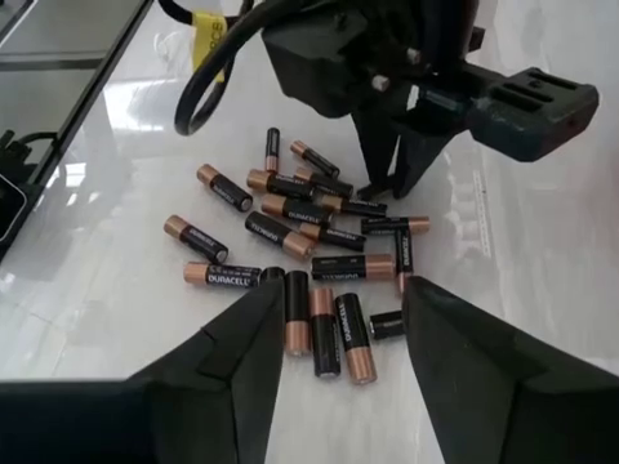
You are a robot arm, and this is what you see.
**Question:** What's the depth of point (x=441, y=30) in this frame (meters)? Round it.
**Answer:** 0.19

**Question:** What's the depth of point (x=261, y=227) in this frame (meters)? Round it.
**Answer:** 0.27

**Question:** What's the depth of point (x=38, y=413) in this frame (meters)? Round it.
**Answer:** 0.03

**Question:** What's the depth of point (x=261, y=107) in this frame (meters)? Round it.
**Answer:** 0.35

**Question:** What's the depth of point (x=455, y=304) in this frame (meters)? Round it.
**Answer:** 0.09

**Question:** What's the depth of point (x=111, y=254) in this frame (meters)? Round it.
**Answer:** 0.29

